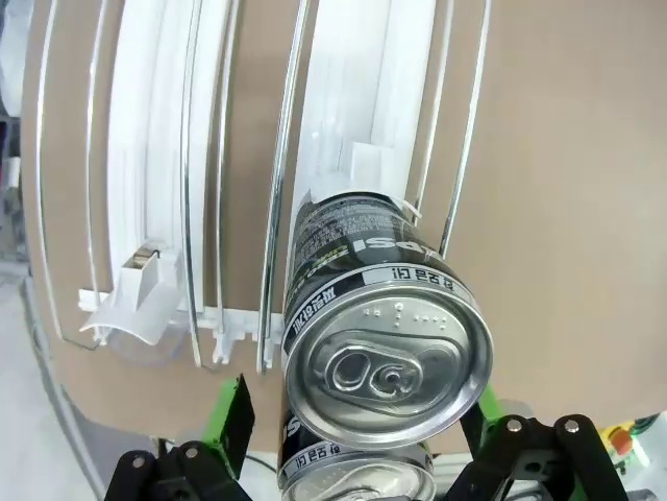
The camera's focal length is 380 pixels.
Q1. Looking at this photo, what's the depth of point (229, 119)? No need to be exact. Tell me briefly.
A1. About 8 inches from the camera.

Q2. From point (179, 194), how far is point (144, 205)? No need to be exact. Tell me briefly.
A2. About 1 inch, straight-line.

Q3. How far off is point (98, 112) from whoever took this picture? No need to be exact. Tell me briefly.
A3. The depth is 7 inches.

